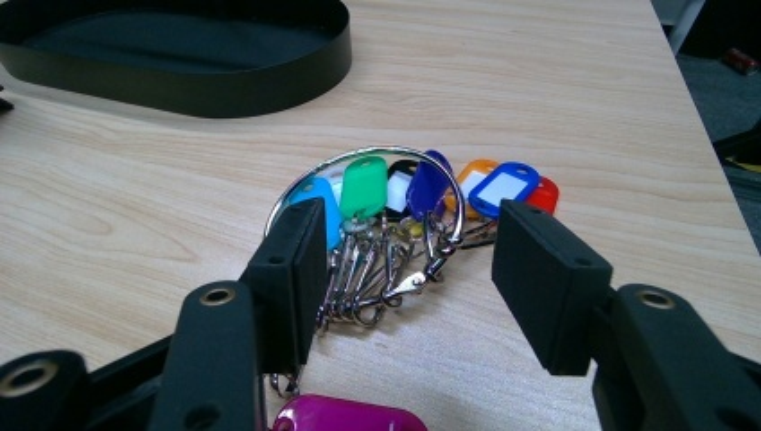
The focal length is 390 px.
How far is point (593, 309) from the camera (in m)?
0.071
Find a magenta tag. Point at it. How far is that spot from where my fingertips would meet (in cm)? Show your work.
Where the fingertips would meet: pixel (410, 238), depth ≈ 11.2 cm
Magenta tag: pixel (347, 413), depth ≈ 11.6 cm
Ahead = object depth − fingertip depth = 11.6 − 11.2 = 0.4 cm
Right of the fingertips ≈ -1.9 cm
Down from the fingertips ≈ 5.3 cm
Total distance = √(ahead² + right² + down²) = √(0.4² + (-1.9)² + 5.3²) = 5.6 cm
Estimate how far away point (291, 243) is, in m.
0.082
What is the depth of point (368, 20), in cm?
35.3
